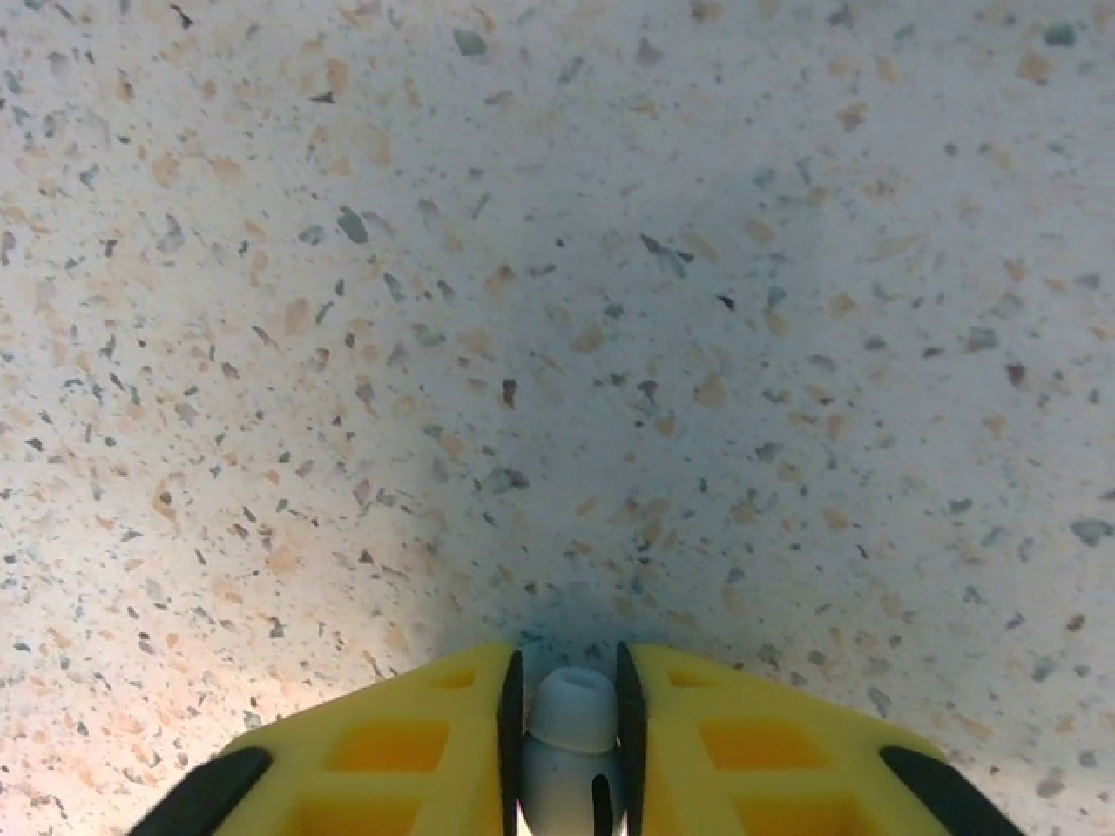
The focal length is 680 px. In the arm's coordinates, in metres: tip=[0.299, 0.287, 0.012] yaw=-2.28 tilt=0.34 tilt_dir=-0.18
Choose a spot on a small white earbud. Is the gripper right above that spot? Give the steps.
Small white earbud: pixel (570, 730)
Where the gripper would land: (570, 678)
Gap right in the picture ≈ 0.002 m
Gap up in the picture ≈ -0.001 m
Picture right, in the arm's axes = (cos(yaw), sin(yaw)) = (cos(-2.28), sin(-2.28)) = (-0.651, -0.759)
Picture up, in the arm's axes = (-sin(yaw), cos(yaw)) = (0.759, -0.651)
Move = gap right × picture right + gap up × picture up = 0.002 × (-0.651, -0.759) + (-0.001) × (0.759, -0.651) = (-0.002, -0.001) m
Goal = tip + move = (0.299, 0.287) + (-0.002, -0.001) = (0.297, 0.286) m
Length of the move = √((-0.002)² + (-0.001)²) = 0.002 m
Lined up (within 0.02 m)? 0.002 < 0.02, so yes
